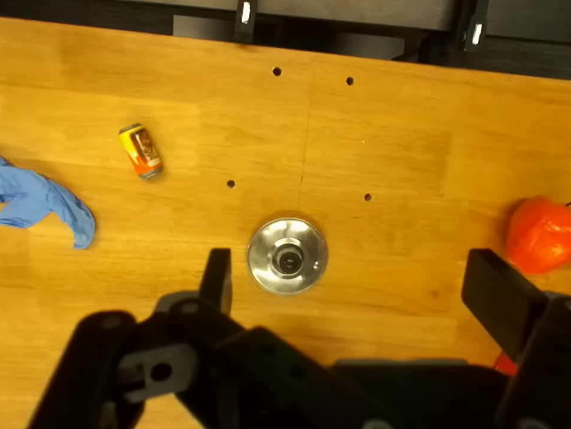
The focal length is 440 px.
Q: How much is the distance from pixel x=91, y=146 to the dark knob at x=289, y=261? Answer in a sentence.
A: The segment joining pixel x=91, y=146 and the dark knob at x=289, y=261 has a length of 25.7 cm.
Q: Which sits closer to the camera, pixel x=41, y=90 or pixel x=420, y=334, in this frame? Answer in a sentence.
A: Comparing pixel x=41, y=90 with pixel x=420, y=334, the nearer to the camera is pixel x=41, y=90.
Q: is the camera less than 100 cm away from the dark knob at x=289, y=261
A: Yes
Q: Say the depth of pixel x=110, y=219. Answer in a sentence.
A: Looking through the camera, pixel x=110, y=219 is about 49.5 cm away.
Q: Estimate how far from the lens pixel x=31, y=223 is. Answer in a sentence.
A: From the lens, pixel x=31, y=223 is about 49.1 cm away.
